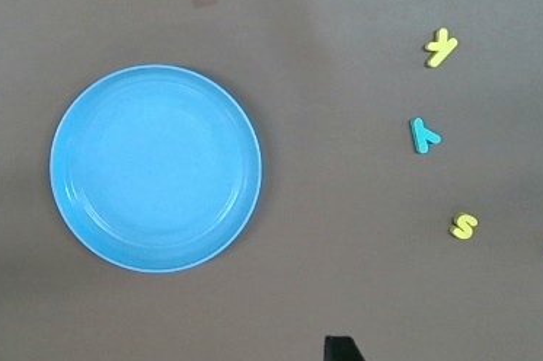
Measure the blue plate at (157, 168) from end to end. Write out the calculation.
True size ≈ 19.9 cm
Edge pixels: (61, 216), (249, 122)
Size in the image = √((249 − 61)² + (216 − 122)²) = 210 px
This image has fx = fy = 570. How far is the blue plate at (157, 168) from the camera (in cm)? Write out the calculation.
Distance from the camera = focal length × true size / size in the image = 570 × 19.9 / 210 = 54.0 cm
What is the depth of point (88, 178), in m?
0.547
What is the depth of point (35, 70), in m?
0.542
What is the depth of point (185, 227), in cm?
55.3
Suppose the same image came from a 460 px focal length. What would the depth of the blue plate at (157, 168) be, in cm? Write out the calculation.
Distance from the camera = focal length × true size / size in the image = 460 × 19.9 / 210 = 43.6 cm
